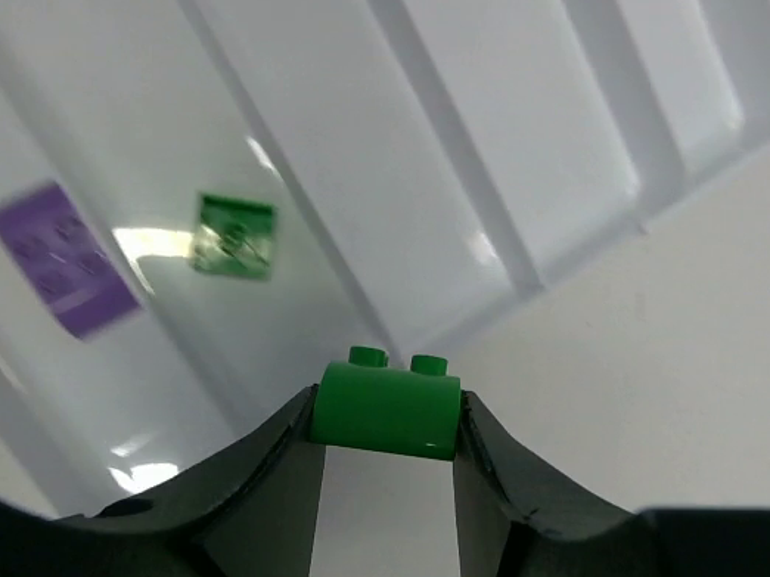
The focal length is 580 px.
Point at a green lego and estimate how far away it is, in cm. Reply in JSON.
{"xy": [385, 406], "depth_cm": 12.9}
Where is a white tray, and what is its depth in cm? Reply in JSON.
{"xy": [561, 195], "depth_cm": 32.2}
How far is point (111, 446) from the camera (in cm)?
25.4
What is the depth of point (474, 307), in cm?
31.1
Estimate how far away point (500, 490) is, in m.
0.083
